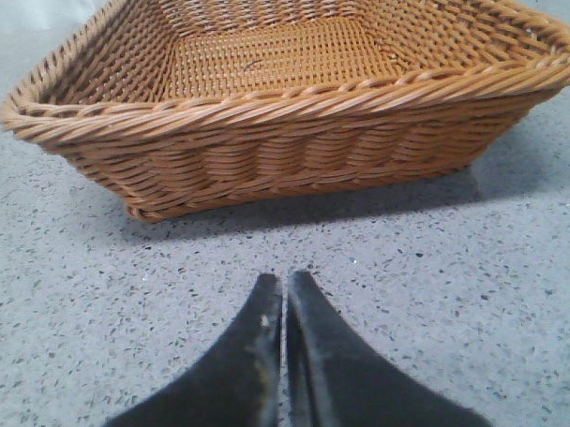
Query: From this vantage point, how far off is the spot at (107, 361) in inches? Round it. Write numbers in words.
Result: seven inches
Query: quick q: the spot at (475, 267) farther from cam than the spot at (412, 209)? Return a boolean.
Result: false
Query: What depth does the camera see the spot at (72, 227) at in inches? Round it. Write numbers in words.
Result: nine inches
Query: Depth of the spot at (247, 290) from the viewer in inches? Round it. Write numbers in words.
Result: seven inches
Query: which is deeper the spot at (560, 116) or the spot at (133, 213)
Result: the spot at (560, 116)
